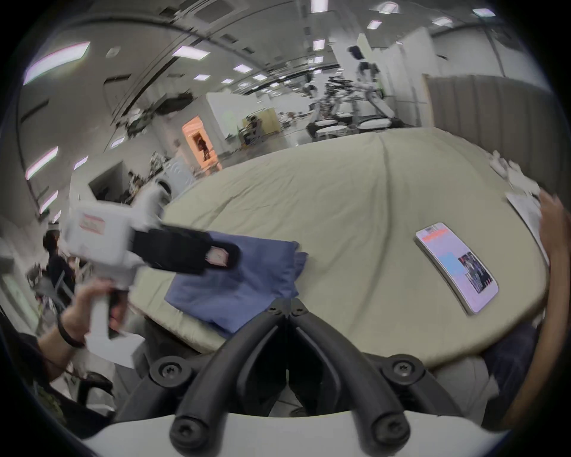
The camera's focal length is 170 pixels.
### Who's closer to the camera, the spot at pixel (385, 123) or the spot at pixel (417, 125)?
spot at pixel (385, 123)

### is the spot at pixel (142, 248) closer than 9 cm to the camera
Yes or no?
No

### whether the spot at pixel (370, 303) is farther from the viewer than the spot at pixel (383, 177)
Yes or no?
No

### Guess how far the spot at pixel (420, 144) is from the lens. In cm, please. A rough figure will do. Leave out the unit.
50

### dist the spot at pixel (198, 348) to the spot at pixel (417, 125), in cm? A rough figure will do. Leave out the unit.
399

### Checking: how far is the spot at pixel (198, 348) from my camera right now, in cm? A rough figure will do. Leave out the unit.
20

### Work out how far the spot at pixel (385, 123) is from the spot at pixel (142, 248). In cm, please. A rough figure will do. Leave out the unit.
273

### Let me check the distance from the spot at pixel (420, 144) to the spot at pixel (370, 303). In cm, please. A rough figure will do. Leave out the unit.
72

